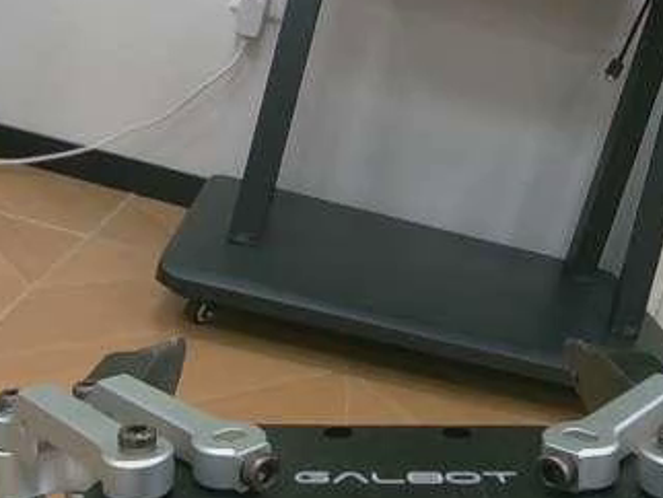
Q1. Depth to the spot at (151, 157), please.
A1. 1.38 meters.

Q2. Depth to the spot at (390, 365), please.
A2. 1.04 meters.

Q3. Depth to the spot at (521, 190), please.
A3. 1.36 meters.

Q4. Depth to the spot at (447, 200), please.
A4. 1.37 meters.

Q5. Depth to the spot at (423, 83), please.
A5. 1.31 meters.

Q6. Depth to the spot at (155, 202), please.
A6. 1.38 meters.

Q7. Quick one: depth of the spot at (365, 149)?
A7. 1.35 meters.

